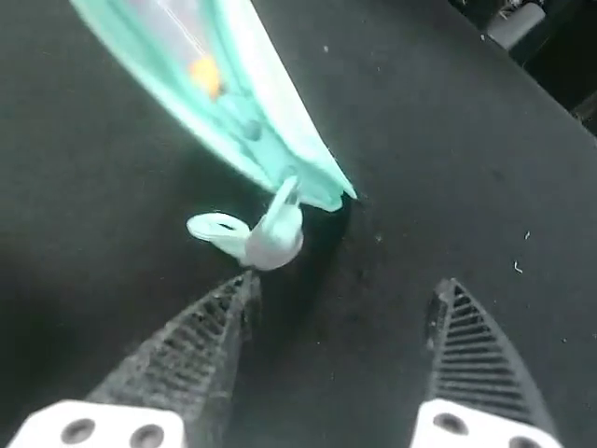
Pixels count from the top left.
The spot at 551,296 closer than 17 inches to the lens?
Yes.
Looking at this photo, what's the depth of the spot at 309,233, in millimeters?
260 millimeters.
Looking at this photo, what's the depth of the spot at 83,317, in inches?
8.3 inches.
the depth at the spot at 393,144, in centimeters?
30.5 centimeters.
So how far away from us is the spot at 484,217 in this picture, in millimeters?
298 millimeters.
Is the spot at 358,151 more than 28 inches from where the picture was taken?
No.
